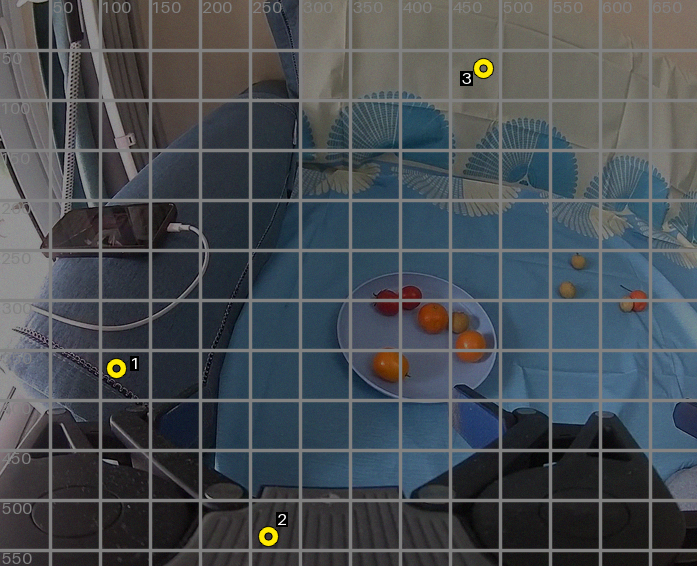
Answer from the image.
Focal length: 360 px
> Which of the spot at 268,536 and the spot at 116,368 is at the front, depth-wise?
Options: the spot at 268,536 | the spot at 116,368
the spot at 268,536
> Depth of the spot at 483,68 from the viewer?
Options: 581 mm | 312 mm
581 mm
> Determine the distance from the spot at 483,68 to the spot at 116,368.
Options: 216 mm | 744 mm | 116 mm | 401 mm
744 mm
